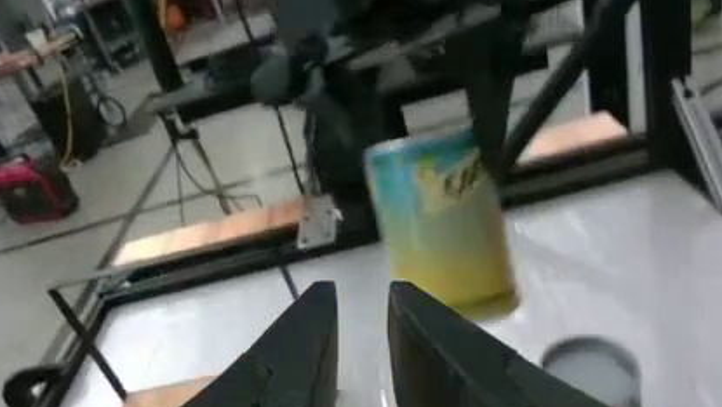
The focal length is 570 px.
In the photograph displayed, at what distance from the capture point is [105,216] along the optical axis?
128.07 inches

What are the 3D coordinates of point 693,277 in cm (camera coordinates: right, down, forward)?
(29.3, 6.6, 52.3)

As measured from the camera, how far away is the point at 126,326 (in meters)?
0.69

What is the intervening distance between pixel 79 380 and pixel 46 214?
325.2 cm

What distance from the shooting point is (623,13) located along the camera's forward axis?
0.59 m

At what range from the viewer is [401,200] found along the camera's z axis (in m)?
0.29

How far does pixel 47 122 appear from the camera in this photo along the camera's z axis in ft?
13.29

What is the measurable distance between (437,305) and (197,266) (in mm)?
696

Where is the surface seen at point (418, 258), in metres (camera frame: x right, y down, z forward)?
(0.028, 0.028, 0.290)

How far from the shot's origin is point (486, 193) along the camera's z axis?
0.977ft

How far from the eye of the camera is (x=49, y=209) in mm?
3379

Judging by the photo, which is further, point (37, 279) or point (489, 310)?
point (37, 279)

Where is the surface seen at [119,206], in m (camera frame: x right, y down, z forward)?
(-1.484, 0.016, 3.332)

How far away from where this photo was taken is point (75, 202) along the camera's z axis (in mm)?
3496

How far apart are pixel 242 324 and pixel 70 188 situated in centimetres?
333.1

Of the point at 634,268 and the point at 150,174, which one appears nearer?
the point at 634,268

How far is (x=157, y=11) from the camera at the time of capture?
100.8 centimetres

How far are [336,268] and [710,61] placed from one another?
2.74 m

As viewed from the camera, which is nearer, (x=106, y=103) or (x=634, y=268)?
(x=634, y=268)

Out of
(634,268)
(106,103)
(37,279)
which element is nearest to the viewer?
(634,268)

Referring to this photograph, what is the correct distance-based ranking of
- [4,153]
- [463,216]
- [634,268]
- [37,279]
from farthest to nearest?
1. [4,153]
2. [37,279]
3. [634,268]
4. [463,216]

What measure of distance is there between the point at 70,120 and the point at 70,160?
0.30 meters

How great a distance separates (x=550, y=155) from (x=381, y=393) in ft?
1.31
